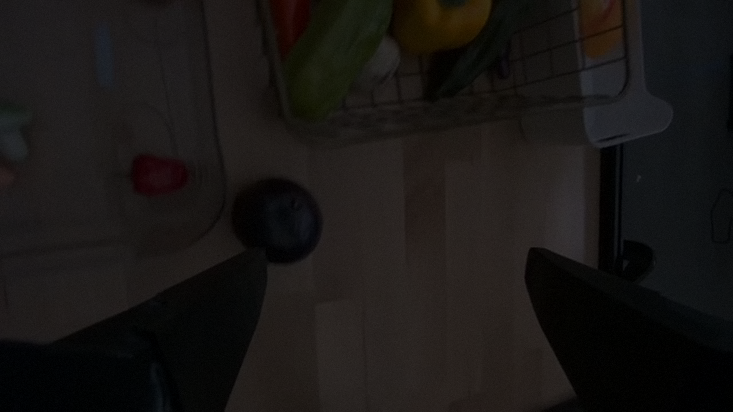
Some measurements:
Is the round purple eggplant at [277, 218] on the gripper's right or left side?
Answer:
left
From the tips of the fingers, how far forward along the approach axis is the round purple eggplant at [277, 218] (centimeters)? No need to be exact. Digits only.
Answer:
15
